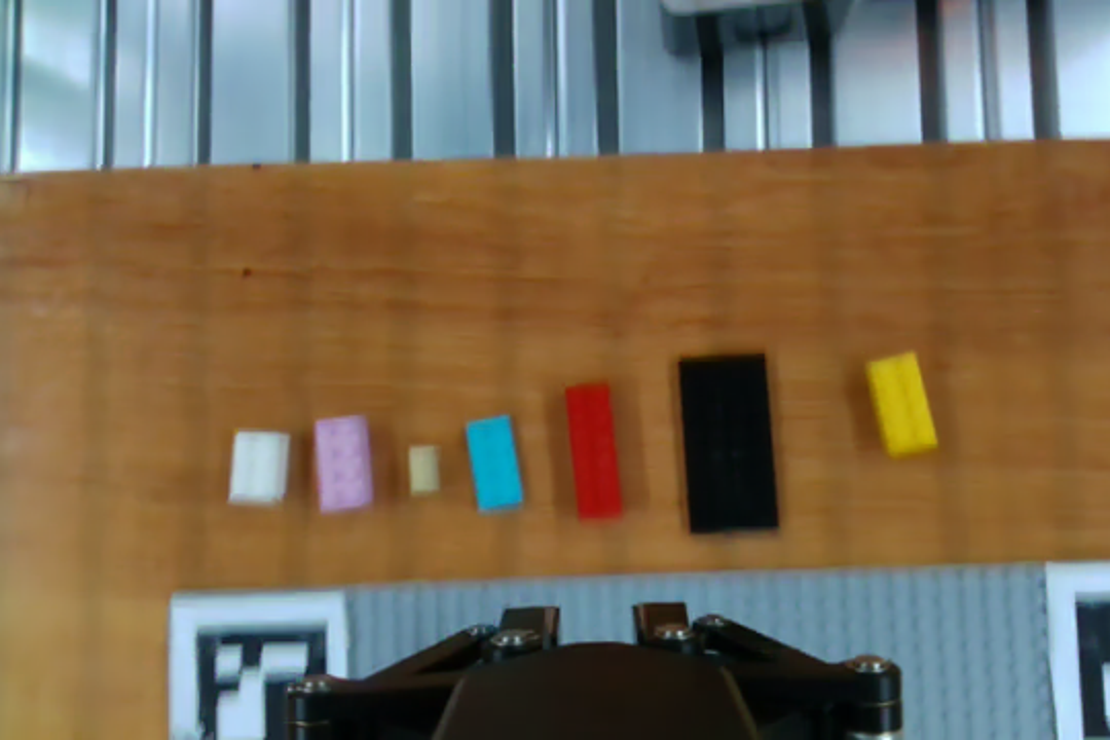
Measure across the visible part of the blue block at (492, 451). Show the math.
Real size ≈ 3.3 cm
Edges: (487, 420), (501, 508)
Size in pixels = √((501 − 487)² + (508 − 420)²) = 89 px
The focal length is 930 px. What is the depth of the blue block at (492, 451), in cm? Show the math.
Distance from the camera = focal length × real size / size in pixels = 930 × 3.3 / 89 = 34.5 cm
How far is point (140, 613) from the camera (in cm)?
35.5
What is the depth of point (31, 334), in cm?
36.6
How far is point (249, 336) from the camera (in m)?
0.360
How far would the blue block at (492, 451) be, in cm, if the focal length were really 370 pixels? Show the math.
Distance from the camera = focal length × real size / size in pixels = 370 × 3.3 / 89 = 13.7 cm
